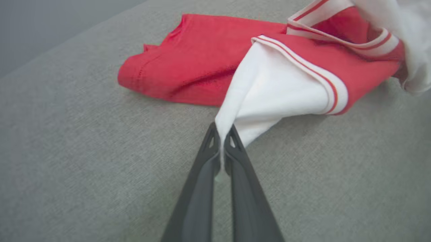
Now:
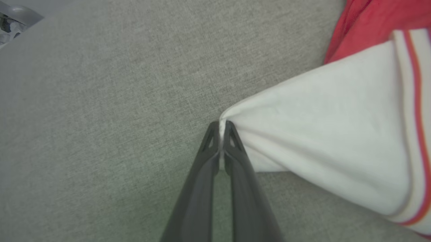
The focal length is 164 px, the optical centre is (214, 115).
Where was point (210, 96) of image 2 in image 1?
[57, 136]
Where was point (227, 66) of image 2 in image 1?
[69, 115]
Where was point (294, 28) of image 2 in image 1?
[110, 85]
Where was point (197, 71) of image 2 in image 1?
[50, 123]
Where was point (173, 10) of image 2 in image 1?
[38, 89]
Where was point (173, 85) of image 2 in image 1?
[33, 135]
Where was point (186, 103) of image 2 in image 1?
[41, 144]
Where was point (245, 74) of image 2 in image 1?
[80, 117]
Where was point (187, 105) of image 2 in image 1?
[42, 145]
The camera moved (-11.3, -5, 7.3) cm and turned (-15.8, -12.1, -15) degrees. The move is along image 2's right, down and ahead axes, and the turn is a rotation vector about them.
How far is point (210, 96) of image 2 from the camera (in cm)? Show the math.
In image 1: (57, 136)
Lens distortion: too large to triangulate
Depth by eye ≈ 10.8 cm
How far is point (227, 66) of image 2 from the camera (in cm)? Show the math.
In image 1: (69, 115)
Lens distortion: too large to triangulate
Depth by eye ≈ 11.0 cm
